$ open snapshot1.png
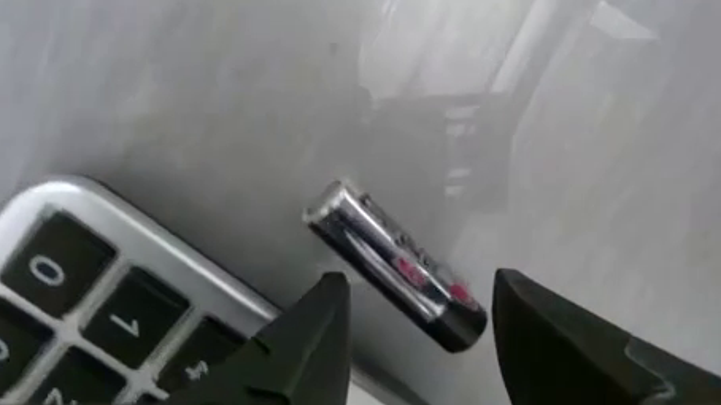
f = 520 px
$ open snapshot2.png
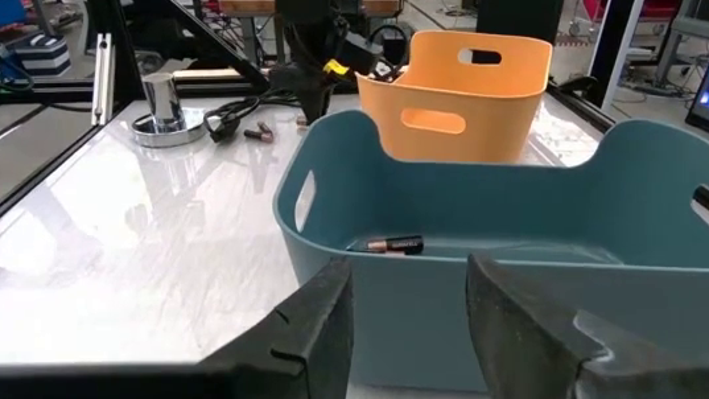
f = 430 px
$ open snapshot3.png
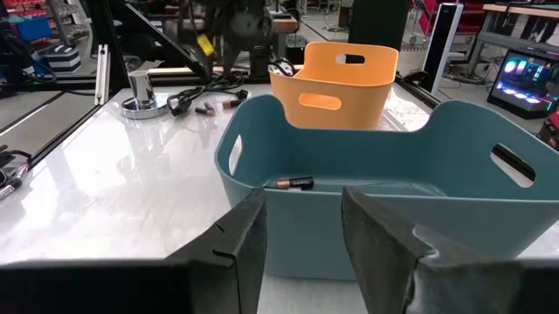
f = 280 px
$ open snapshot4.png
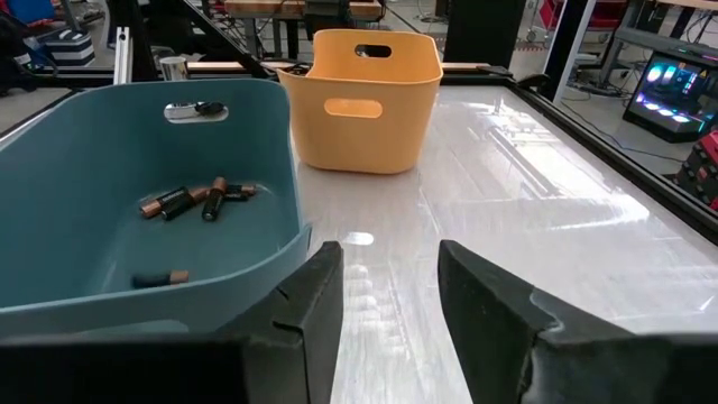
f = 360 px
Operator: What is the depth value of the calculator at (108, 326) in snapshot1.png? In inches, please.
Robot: 3.8 inches
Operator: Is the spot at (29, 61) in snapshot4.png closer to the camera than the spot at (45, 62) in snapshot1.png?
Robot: no
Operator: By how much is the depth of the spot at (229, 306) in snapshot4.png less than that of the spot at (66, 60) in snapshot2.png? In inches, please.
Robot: 122.1 inches
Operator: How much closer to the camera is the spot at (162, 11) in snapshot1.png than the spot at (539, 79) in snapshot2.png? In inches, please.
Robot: 13.7 inches
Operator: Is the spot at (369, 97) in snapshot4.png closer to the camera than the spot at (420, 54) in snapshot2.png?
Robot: yes
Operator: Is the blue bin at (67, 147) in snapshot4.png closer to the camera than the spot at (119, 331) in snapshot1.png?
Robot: no
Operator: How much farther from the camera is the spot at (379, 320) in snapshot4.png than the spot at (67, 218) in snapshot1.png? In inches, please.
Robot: 7.3 inches
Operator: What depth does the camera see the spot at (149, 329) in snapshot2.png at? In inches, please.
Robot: 12.1 inches
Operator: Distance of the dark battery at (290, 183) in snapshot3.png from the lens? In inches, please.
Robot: 14.4 inches
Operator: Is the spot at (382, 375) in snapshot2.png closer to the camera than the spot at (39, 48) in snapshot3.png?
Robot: yes
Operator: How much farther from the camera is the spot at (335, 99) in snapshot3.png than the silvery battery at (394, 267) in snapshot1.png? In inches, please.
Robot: 11.4 inches
